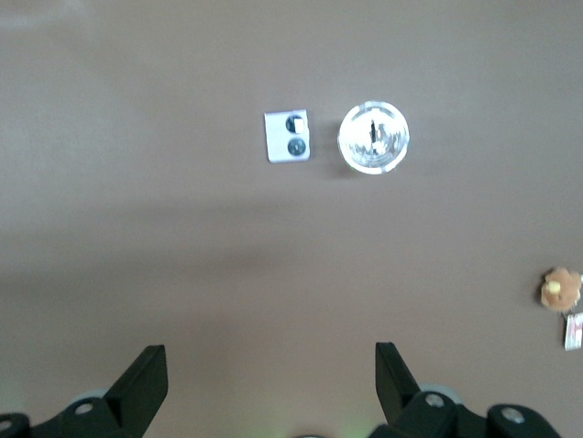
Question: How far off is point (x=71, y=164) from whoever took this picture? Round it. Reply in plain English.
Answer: Somewhere near 66cm.

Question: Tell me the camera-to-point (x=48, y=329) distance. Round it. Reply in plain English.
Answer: About 72cm from the camera.

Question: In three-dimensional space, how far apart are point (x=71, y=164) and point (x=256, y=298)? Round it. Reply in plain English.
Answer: Best guess: 43cm.

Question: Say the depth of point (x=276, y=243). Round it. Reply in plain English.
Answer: It's about 67cm away.

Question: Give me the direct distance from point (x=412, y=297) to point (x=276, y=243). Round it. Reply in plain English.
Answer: Estimated: 28cm.

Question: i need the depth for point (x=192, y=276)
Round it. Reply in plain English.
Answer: 69cm from the camera.

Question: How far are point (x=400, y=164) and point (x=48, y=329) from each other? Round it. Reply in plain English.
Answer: approx 77cm

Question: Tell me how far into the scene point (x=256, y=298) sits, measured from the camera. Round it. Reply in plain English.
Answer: Point (x=256, y=298) sits about 69cm away.

